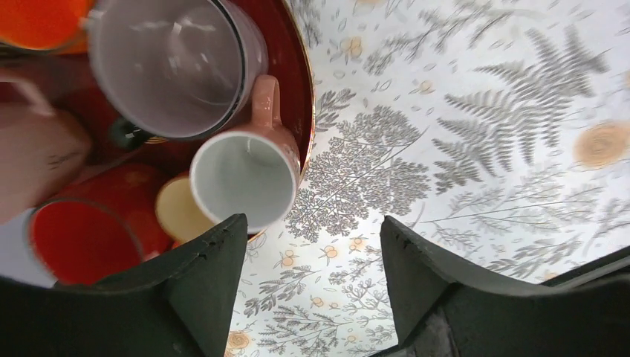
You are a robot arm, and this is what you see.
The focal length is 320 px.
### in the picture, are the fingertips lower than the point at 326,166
yes

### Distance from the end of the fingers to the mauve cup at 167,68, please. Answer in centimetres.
14.8

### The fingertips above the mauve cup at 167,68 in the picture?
no

